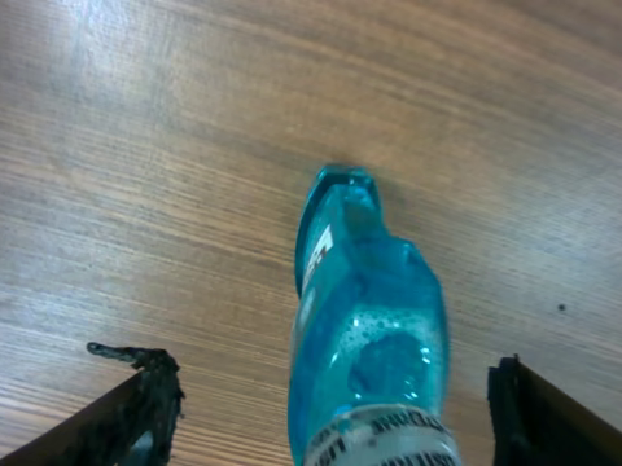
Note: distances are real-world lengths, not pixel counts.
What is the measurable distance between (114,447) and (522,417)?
2.91 inches

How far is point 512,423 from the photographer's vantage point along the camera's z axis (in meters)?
0.082

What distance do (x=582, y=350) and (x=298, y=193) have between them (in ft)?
0.654

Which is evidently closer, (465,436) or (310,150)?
(310,150)

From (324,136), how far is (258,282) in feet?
0.285

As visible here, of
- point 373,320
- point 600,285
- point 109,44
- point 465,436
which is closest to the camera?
point 373,320

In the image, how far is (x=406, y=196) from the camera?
21.5 centimetres

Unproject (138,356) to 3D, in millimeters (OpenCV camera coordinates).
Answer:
(-100, 72, 250)

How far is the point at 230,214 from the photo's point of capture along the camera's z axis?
0.220 metres

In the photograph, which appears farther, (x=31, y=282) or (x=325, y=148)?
(x=31, y=282)

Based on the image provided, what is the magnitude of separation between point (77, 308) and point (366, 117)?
0.615 feet

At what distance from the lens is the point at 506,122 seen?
202 millimetres

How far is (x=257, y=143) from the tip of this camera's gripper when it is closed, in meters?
0.140

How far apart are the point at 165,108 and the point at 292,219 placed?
81 mm

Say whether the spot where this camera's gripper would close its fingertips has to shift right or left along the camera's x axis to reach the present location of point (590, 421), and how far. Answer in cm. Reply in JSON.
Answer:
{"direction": "right", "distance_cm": 3.9}

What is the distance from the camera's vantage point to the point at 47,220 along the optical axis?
22.2 centimetres

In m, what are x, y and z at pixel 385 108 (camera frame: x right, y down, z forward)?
(0.036, -0.060, 0.201)

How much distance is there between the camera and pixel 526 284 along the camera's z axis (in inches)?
9.14

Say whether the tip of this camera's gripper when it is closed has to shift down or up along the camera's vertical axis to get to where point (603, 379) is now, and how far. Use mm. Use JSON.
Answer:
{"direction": "down", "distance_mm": 60}

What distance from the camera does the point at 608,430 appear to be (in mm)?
60

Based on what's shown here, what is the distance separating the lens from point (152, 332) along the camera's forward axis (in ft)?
0.801

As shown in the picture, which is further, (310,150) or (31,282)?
(31,282)

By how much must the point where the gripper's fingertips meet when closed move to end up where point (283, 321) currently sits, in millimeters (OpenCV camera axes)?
(-21, 17, 146)

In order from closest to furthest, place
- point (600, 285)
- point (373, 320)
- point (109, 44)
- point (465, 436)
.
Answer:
1. point (373, 320)
2. point (109, 44)
3. point (600, 285)
4. point (465, 436)

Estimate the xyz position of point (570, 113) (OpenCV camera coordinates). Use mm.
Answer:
(129, -60, 200)

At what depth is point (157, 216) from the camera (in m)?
0.221

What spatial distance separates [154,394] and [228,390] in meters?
0.184
